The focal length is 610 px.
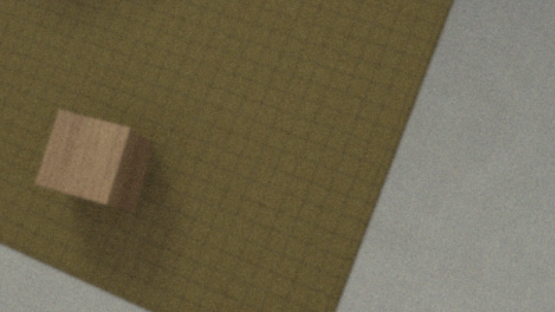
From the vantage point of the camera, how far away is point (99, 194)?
0.974 ft

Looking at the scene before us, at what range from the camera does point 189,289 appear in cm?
32.3

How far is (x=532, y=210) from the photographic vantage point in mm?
1099

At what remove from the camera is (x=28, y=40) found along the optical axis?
0.36 meters

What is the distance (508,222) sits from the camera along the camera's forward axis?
3.607 ft

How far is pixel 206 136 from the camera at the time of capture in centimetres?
33.8

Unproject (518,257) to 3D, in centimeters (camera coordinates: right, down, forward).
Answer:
(41.7, 17.7, 108.7)

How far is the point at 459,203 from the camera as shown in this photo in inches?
43.88

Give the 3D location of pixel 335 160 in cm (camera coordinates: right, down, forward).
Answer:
(3.0, 0.2, 32.7)

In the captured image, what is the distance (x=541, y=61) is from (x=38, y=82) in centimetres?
101.3

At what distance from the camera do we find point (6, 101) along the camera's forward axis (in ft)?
1.17
